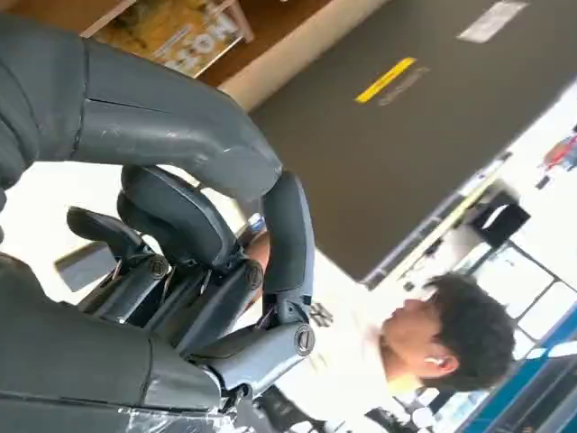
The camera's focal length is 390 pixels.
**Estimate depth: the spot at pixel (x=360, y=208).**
0.304m

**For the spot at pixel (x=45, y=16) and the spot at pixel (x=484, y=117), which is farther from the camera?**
the spot at pixel (x=484, y=117)

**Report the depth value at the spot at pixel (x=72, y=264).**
0.399m

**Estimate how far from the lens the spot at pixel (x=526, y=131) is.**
0.293m

